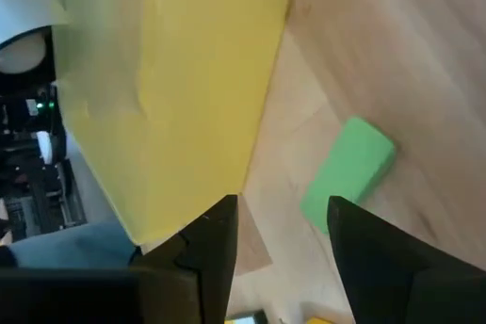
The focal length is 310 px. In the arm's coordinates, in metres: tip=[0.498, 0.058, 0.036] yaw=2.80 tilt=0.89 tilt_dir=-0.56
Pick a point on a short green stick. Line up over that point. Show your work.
Short green stick: pixel (348, 174)
Going straight down, the gripper lands at: (338, 189)
Offset right in the picture: about 0.005 m
Offset up in the picture: about 0.008 m
Picture right, in the arm's axes = (cos(yaw), sin(yaw)) = (cos(2.80), sin(2.80)) = (-0.942, 0.335)
Picture up, in the arm's axes = (-sin(yaw), cos(yaw)) = (-0.335, -0.942)
Move = offset right * picture right + offset up * picture up = 0.005 * (-0.942, 0.335) + 0.008 * (-0.335, -0.942) = (-0.007, -0.006) m
Target = tip + move = (0.498, 0.058) + (-0.007, -0.006) = (0.491, 0.052) m
Length of the move = sqrt((-0.007)^2 + (-0.006)^2) = 0.009 m
Lined up to begin with (within 0.02 m)? 0.009 < 0.02, so yes
